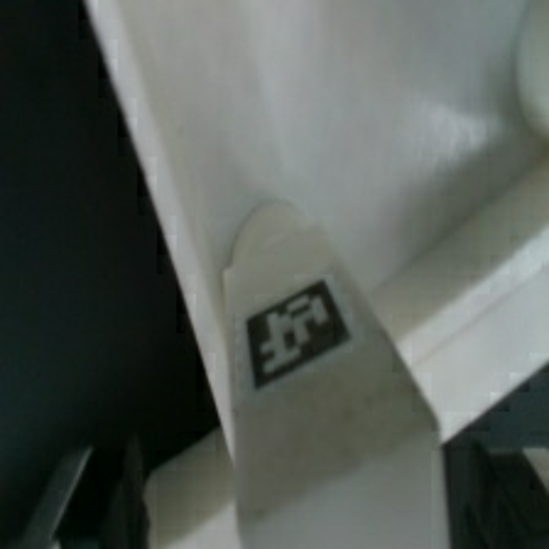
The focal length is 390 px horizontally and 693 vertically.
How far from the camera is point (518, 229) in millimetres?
131

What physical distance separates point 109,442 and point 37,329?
3.4cm

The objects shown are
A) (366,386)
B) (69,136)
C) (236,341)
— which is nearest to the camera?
(366,386)

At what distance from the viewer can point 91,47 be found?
12.1cm

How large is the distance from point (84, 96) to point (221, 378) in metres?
0.067

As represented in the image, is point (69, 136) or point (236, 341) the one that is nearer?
point (236, 341)

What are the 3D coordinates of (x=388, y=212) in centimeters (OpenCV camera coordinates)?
(4.0, -1.2, 14.2)

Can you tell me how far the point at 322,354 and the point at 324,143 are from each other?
0.069 metres

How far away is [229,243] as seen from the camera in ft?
0.444

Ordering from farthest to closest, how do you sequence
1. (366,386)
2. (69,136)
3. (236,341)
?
(69,136)
(236,341)
(366,386)

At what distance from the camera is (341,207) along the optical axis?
0.456 feet

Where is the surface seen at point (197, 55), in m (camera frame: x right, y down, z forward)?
(-0.026, -0.038, 0.123)

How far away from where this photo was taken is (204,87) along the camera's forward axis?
0.410 ft

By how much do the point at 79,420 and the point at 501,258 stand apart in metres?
0.150

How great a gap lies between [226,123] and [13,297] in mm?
80

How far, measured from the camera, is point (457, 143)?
0.464ft

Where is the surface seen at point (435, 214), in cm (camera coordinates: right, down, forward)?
(5.8, -1.2, 14.5)

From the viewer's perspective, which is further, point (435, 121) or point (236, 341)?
point (435, 121)

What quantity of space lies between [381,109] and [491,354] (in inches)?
2.34

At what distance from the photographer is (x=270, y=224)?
131 millimetres

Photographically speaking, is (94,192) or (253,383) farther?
(94,192)

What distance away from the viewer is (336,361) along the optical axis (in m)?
0.072

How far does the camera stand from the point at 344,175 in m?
0.137
